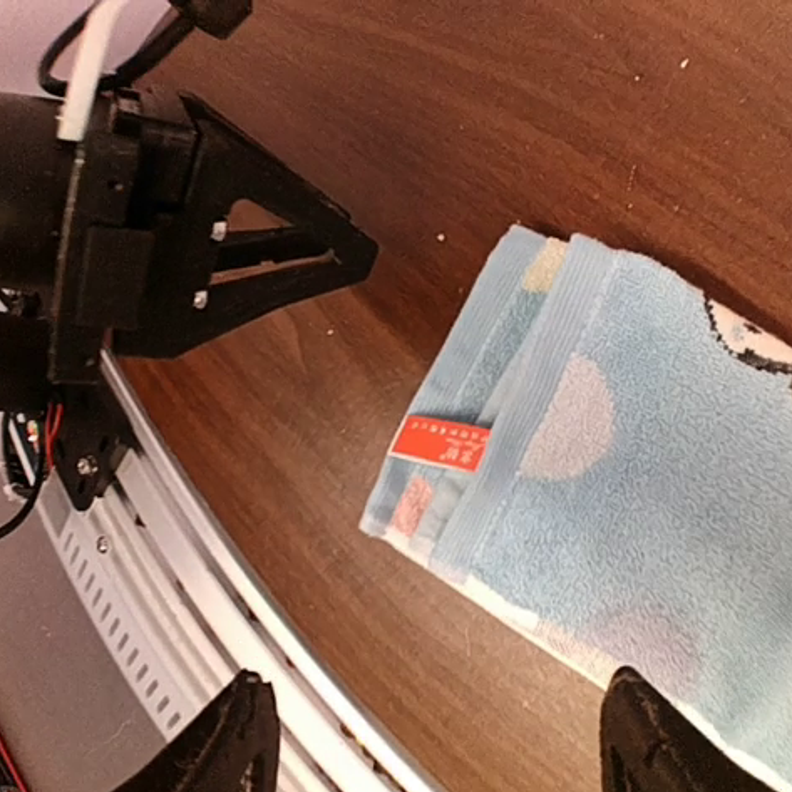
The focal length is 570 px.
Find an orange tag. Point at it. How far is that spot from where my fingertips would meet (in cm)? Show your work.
Where the fingertips would meet: pixel (436, 702), depth ≈ 9.2 cm
Orange tag: pixel (436, 442), depth ≈ 19.1 cm
Ahead = object depth − fingertip depth = 19.1 − 9.2 = 9.9 cm
Right of the fingertips ≈ 0.1 cm
Down from the fingertips ≈ -4.0 cm
Total distance = √(ahead² + right² + down²) = √(9.9² + 0.1² + (-4.0)²) = 10.7 cm
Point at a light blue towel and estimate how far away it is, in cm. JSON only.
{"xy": [695, 509], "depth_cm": 15.8}
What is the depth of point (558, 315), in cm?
17.7
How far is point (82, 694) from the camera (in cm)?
29.2
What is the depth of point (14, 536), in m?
0.337
